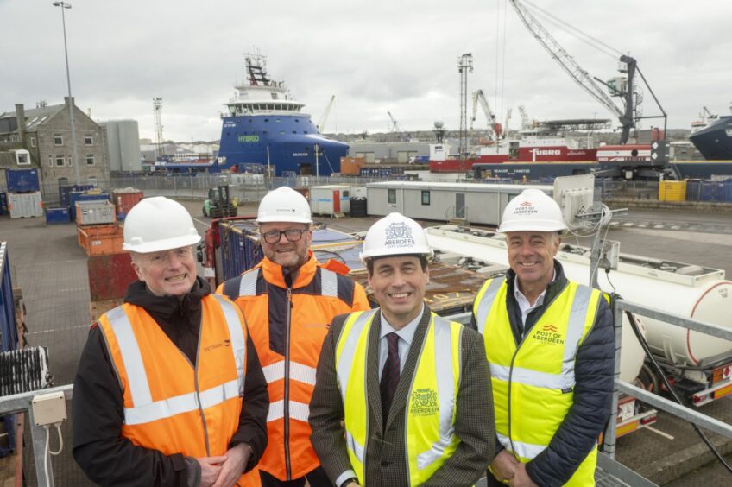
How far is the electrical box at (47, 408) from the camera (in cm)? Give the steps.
Opposite edges: (31, 409), (66, 409)
True size ≈ 17.3 cm
Size in pixels = 66 - 31 = 35 px
Focal length ≈ 510 px
Distance = focal length * true size / size in pixels = 510 * 17.3 / 35 = 252.1 cm
